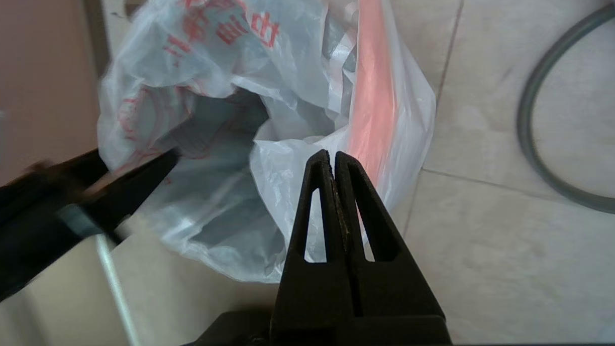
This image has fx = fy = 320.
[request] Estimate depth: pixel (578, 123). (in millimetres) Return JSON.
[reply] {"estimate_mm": 391}
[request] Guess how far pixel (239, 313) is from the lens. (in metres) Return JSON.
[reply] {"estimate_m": 0.721}
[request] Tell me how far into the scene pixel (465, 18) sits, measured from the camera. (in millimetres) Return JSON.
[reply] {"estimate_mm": 397}
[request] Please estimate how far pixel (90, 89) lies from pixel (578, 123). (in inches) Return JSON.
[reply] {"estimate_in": 31.1}
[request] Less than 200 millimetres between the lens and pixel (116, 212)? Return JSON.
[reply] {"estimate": false}
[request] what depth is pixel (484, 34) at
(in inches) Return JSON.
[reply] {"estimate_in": 15.6}
